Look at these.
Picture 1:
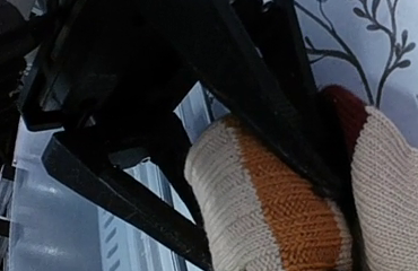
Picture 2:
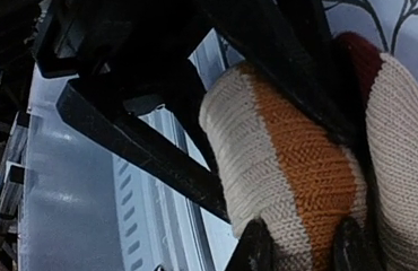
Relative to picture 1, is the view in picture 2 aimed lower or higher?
lower

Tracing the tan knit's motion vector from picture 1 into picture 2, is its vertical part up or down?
up

